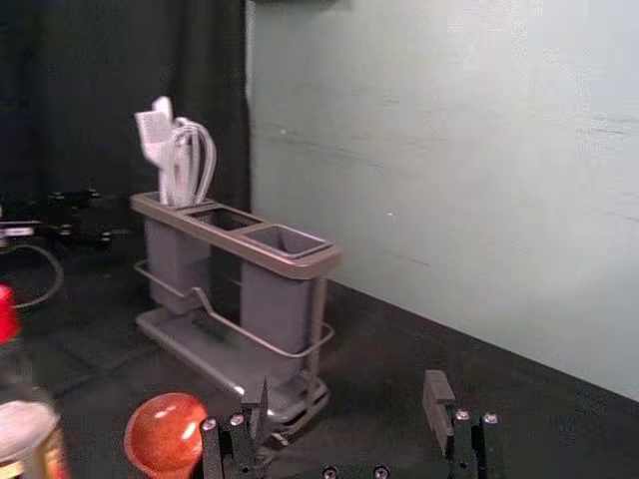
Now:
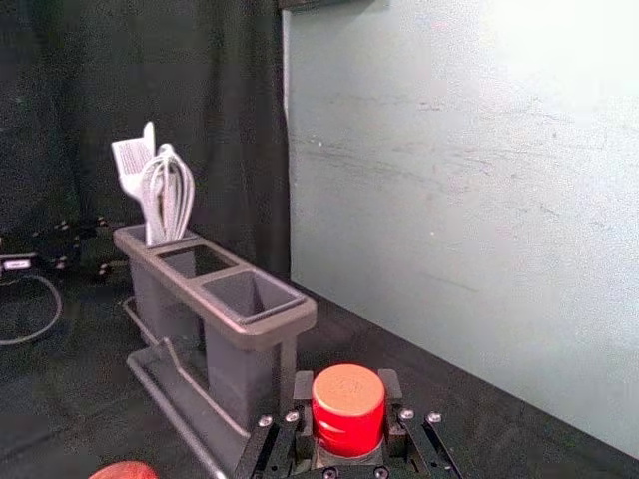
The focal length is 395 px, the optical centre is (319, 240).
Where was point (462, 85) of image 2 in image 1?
[418, 81]
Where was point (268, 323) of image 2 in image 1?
[309, 260]
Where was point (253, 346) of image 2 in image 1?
[300, 277]
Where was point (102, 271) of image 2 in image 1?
[105, 238]
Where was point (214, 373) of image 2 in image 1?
[250, 310]
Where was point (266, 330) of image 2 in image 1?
[310, 264]
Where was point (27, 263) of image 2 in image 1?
[28, 230]
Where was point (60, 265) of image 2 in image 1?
[64, 232]
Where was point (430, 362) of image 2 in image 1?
[403, 314]
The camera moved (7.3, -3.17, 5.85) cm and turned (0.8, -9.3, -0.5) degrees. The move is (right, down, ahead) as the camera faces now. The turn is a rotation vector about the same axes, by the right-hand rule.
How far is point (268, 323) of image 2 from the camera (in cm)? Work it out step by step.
Same point in image 1: (309, 260)
Lens distortion: small
Without the rotation = (309, 260) rotated by (-0.8, 9.3, 0.5) degrees = (373, 266)
Disparity in x = 373 - 268 = 105 px
Pixels from centre = 373 - 319 = 54 px
Depth = (focal length * move right - pixels from centre * move ahead) / disparity = (395 * 7.3 - 54 * 5.85) / 105 = (2883.5 - 315.9) / 105 = 2567.6 / 105 = 24.5 cm
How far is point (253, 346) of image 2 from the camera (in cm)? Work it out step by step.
Same point in image 1: (300, 277)
Lens distortion: small
Without the rotation = (300, 277) rotated by (-0.8, 9.3, 0.5) degrees = (364, 283)
Disparity in x = 364 - 253 = 111 px
Pixels from centre = 364 - 319 = 45 px
Depth = (focal length * move right - pixels from centre * move ahead) / disparity = (395 * 7.3 - 45 * 5.85) / 111 = (2883.5 - 263.25) / 111 = 2620.25 / 111 = 23.6 cm
